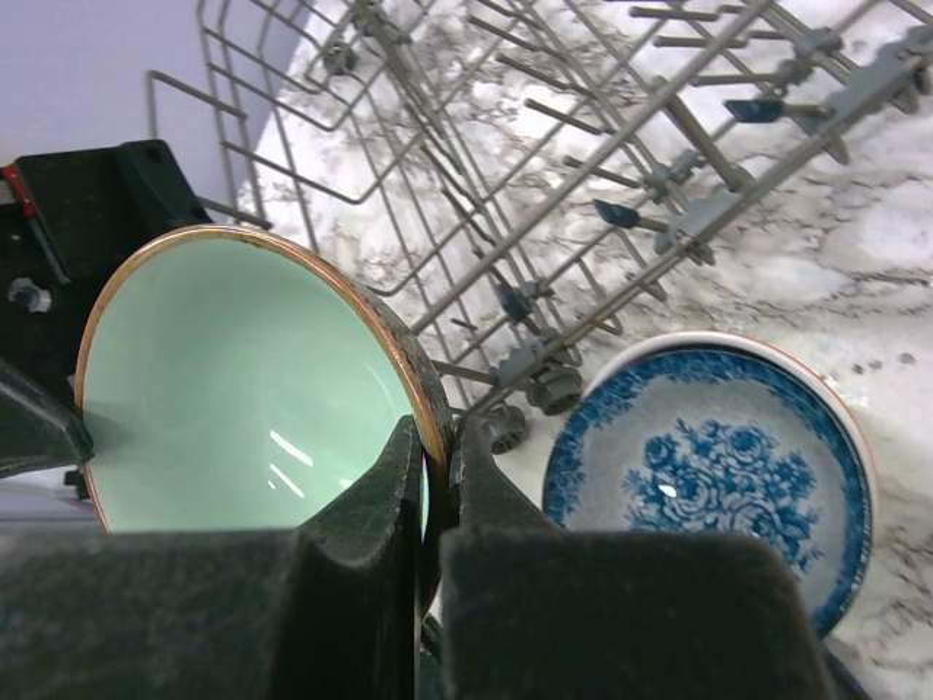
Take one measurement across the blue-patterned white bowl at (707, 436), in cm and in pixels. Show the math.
True size ≈ 11.2 cm
Edge pixels: (580, 404), (871, 527)
Size in pixels = √((871 - 580)² + (527 - 404)²) = 316 px
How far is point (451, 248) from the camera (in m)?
0.463
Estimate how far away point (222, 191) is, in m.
0.765
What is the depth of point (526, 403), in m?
0.383
